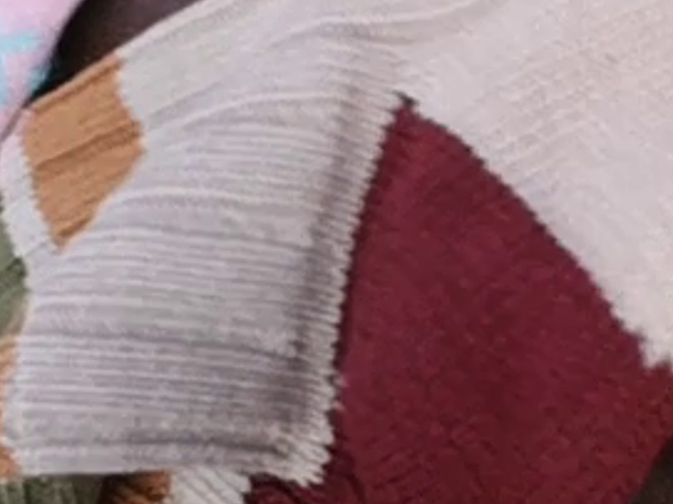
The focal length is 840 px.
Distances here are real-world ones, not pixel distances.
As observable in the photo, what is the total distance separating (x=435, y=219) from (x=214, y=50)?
42 millimetres

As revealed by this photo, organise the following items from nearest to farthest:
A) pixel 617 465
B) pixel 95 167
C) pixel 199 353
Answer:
pixel 617 465, pixel 199 353, pixel 95 167

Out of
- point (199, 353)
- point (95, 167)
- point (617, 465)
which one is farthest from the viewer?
point (95, 167)

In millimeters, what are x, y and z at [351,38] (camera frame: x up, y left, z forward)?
(24, -2, 94)

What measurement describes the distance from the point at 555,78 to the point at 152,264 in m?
0.05

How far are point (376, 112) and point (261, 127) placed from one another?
0.041ft

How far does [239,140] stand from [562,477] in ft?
0.16

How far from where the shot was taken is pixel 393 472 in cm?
7.8

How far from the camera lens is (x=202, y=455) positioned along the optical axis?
0.09 meters

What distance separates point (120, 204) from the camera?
0.09 metres

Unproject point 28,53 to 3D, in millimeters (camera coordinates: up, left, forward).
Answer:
(32, 48, 124)

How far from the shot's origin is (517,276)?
0.257 ft

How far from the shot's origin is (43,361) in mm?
87

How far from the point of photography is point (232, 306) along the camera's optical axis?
90 millimetres

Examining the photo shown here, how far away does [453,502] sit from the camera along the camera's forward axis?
0.07 metres

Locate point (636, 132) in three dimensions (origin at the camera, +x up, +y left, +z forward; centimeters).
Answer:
(1.2, -3.0, 7.9)

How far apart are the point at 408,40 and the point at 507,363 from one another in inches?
1.52

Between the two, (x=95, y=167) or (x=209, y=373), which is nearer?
(x=209, y=373)

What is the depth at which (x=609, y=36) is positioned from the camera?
84mm

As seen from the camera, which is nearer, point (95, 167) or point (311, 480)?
point (311, 480)

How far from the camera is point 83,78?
11.9 centimetres
